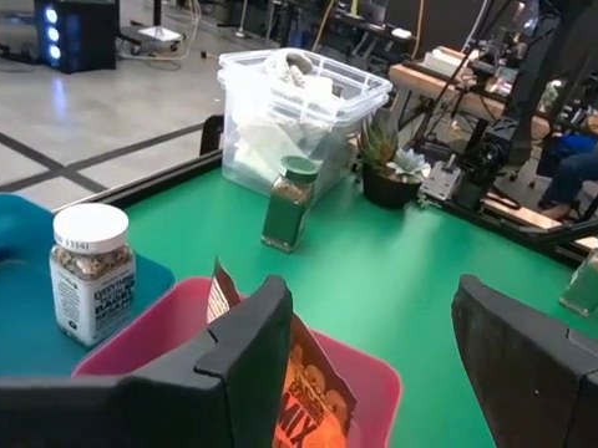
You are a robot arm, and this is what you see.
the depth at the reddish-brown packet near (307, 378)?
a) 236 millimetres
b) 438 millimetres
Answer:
a)
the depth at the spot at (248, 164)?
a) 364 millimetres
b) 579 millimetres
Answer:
b)
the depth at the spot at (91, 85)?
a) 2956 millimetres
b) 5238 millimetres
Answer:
a)
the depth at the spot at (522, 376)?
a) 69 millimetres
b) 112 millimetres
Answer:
a)
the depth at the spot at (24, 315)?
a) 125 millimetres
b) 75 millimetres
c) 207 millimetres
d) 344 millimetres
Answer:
d)
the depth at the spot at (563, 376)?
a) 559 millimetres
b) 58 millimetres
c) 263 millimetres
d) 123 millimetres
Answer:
b)
